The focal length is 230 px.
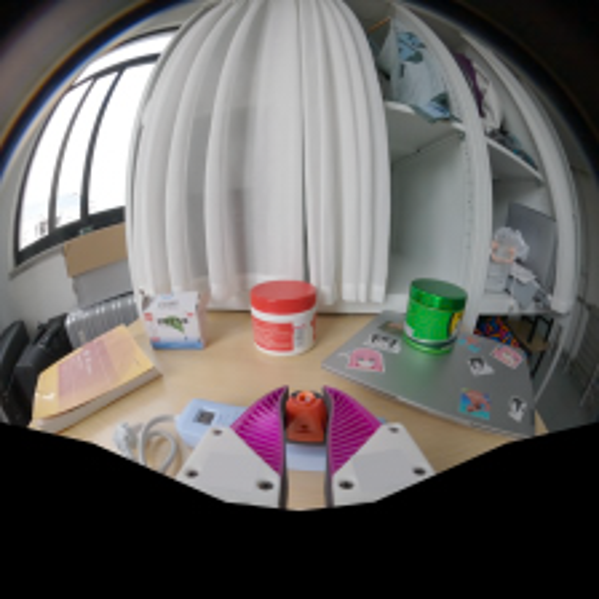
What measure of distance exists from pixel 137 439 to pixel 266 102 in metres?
0.54

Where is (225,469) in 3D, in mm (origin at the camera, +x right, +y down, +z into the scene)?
(-26, 60, 63)

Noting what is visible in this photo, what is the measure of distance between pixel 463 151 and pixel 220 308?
0.67m

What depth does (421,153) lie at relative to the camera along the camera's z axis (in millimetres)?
582

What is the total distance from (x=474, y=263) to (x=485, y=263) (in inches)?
1.33

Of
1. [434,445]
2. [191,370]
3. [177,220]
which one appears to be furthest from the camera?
[177,220]

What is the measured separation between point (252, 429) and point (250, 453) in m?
0.02

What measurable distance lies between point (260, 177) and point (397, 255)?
63.7 centimetres

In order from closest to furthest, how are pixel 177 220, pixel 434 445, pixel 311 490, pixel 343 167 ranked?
pixel 311 490 < pixel 434 445 < pixel 343 167 < pixel 177 220

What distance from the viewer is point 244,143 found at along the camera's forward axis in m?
0.35

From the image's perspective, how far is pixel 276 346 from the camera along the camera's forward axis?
12.61 inches

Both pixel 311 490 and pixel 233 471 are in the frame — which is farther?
pixel 311 490

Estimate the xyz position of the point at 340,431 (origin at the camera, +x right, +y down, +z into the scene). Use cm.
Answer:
(1.8, 5.9, 9.1)

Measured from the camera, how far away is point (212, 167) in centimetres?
31.6

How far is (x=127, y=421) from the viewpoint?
18.3 centimetres

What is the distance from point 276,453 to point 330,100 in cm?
44.2

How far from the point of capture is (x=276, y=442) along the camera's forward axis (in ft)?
0.27

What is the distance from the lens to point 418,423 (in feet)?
0.65

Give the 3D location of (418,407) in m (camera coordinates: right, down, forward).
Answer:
(0.127, 0.117, 0.207)

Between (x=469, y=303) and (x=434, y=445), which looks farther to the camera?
(x=469, y=303)

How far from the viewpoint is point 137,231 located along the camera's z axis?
13.30 inches

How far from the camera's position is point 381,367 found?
0.27 meters

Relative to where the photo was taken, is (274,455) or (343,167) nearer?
(274,455)
